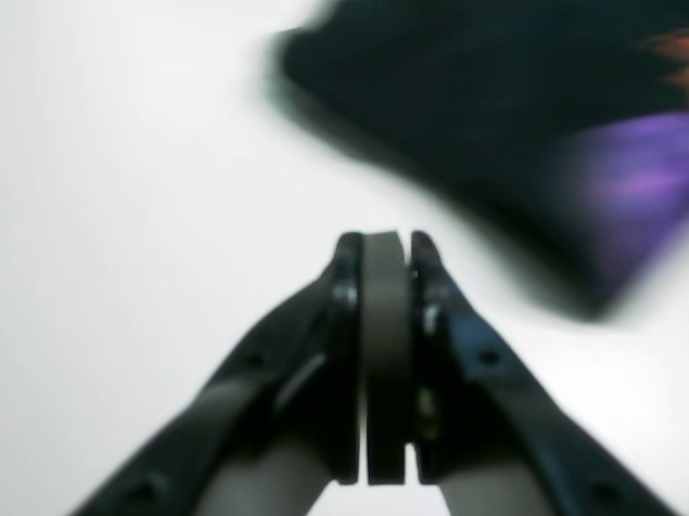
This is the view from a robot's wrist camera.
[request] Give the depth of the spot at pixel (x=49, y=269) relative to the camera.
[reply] 26 centimeters.
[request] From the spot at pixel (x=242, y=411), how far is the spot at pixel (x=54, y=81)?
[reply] 31 centimeters.
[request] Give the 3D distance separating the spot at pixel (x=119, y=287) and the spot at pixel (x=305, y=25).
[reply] 17 centimeters.
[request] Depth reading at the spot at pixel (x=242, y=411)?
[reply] 7 centimeters.
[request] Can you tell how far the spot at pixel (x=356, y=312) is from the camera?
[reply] 10 centimeters.
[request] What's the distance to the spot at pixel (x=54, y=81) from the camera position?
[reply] 33 centimeters.
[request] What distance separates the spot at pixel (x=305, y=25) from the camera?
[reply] 33 centimeters.
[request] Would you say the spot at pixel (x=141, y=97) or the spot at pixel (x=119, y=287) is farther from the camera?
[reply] The spot at pixel (x=141, y=97).
